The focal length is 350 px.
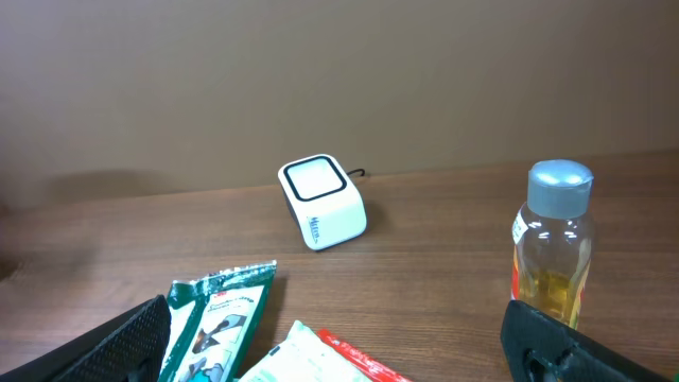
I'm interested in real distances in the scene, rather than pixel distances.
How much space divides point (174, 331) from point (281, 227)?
8.35 inches

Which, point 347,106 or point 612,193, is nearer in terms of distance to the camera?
point 612,193

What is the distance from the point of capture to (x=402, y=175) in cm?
61.0

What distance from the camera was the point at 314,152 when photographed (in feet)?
2.105

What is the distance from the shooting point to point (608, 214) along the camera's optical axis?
410mm

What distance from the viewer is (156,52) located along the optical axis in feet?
1.996

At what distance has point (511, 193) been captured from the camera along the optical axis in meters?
0.491

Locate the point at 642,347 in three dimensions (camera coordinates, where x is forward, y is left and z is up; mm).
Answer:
(260, -233, -120)

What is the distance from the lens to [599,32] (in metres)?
0.477

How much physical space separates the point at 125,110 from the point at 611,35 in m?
0.826

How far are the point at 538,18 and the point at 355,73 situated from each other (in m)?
0.272

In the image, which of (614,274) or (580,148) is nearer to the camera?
(614,274)

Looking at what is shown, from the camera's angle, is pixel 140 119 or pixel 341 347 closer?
pixel 341 347

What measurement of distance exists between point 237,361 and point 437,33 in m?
0.500

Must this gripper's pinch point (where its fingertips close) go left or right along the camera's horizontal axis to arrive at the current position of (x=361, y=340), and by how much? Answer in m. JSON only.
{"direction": "right", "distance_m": 0.023}

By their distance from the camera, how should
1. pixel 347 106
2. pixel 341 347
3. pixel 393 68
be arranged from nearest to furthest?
pixel 341 347
pixel 393 68
pixel 347 106

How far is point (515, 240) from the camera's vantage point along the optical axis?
220mm

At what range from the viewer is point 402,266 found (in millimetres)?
392

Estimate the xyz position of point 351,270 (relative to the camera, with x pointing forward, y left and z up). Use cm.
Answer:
(40.4, -1.8, -9.4)

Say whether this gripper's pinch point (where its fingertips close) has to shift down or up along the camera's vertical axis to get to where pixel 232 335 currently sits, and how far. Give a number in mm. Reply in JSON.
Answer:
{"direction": "down", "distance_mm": 94}

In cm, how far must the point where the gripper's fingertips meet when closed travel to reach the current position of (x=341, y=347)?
22.3

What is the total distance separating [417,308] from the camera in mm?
333

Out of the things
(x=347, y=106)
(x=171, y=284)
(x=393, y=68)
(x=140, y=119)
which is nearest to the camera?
(x=171, y=284)

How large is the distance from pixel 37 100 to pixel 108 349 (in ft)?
2.870

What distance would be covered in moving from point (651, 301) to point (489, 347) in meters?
0.150

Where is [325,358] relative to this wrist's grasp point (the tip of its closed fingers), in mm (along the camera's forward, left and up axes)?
(177, 9, -98)

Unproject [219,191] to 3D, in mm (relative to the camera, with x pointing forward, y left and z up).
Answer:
(701, 239, -3)
